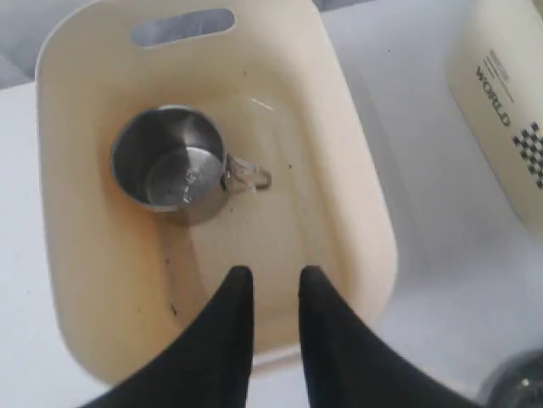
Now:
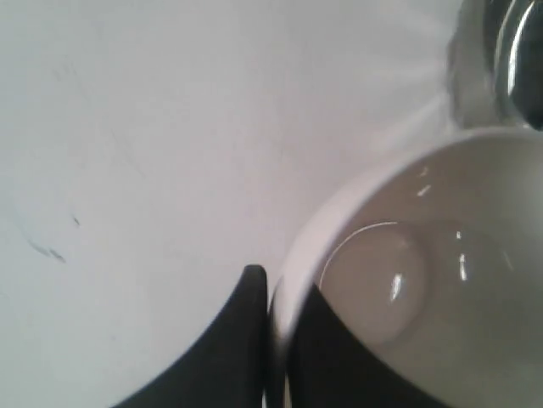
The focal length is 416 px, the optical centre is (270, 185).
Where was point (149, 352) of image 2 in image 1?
out of view
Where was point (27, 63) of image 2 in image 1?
out of view
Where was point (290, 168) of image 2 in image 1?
out of view
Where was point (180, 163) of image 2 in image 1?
out of view
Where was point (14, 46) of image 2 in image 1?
out of view
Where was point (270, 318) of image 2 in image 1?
on the gripper
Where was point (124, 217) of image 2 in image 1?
out of view
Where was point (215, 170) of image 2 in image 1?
out of view
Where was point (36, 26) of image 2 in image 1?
out of view
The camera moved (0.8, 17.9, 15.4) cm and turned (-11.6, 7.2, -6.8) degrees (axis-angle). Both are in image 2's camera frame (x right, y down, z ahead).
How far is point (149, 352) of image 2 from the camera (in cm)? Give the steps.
In image 1: out of view, so can't triangulate
Depth by eye ≈ 17.9 cm
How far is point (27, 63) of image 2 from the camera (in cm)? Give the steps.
In image 1: out of view, so can't triangulate
Depth by eye ≈ 18.5 cm
